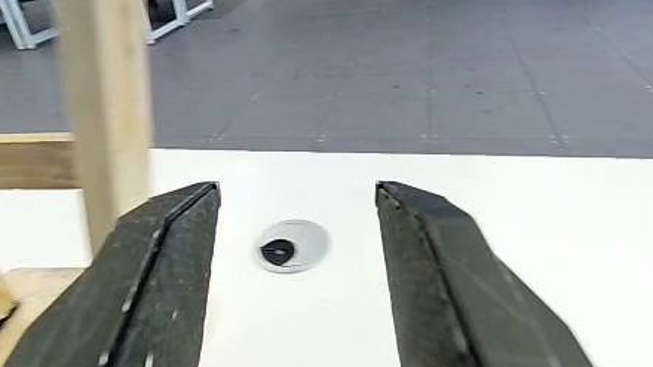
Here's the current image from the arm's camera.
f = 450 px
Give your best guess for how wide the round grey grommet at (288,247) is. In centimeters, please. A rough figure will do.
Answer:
5 centimeters
